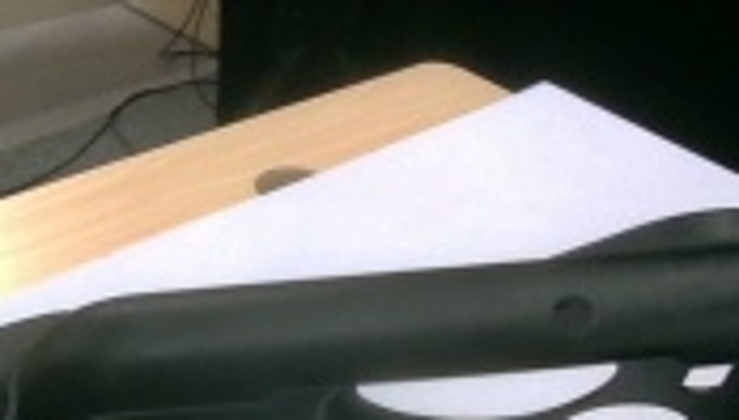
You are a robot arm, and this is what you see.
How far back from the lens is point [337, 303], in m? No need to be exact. 0.08
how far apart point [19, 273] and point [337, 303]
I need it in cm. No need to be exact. 43
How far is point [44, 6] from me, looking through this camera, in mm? 1712
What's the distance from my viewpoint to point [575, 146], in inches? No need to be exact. 25
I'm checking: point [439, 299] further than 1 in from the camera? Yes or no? Yes
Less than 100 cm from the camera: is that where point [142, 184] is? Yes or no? Yes
